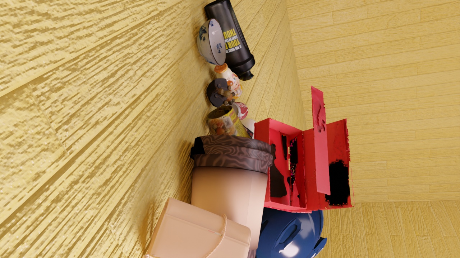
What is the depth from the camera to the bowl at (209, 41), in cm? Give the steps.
Opposite edges: (208, 20), (219, 65)
Actual size across the view: about 11.5 cm
Size in the image = sqrt((219 - 208)^2 + (65 - 20)^2) = 46 px
Focal length: about 330 px
Depth = focal length * actual size / size in the image = 330 * 11.5 / 46 = 82.5 cm
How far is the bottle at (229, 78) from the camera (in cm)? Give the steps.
Opposite edges: (215, 65), (240, 96)
Actual size across the view: about 10.6 cm
Size in the image = sqrt((240 - 215)^2 + (96 - 65)^2) = 40 px
Depth = focal length * actual size / size in the image = 330 * 10.6 / 40 = 87.5 cm
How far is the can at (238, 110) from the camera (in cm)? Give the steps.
Opposite edges: (228, 102), (244, 118)
Actual size across the view: about 6.5 cm
Size in the image = sqrt((244 - 228)^2 + (118 - 102)^2) = 23 px
Depth = focal length * actual size / size in the image = 330 * 6.5 / 23 = 93.3 cm
